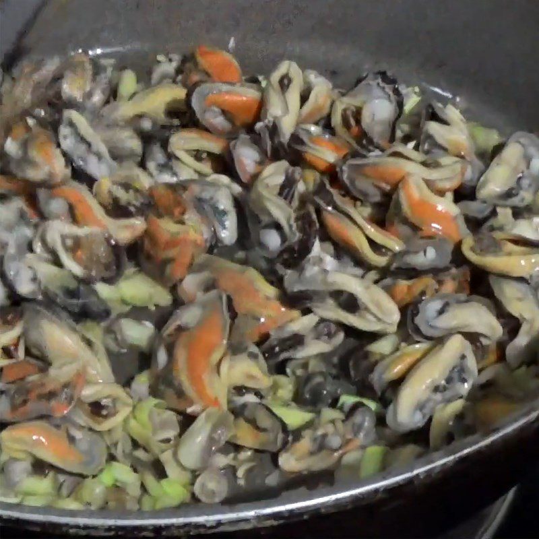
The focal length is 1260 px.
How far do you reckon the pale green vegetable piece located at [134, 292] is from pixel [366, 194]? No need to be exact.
Just about 99 mm.
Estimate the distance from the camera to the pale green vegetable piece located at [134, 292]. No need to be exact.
492 mm.
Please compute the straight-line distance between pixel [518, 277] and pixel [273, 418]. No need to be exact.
About 105 mm, straight-line.
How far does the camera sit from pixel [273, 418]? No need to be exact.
Estimated at 443 mm.
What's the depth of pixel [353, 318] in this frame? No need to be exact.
466 mm from the camera.
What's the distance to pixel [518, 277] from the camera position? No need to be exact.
That's 464 mm.
